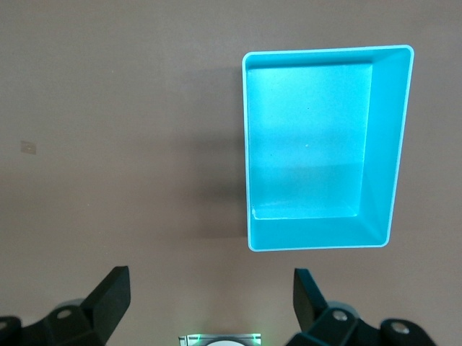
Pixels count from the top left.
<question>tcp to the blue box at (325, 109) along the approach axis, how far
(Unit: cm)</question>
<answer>About 36.6 cm.</answer>
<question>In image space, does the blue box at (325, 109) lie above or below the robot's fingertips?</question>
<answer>Above.</answer>
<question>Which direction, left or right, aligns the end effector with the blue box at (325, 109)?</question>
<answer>Right.</answer>
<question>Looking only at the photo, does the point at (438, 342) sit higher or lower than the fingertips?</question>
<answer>Lower.</answer>
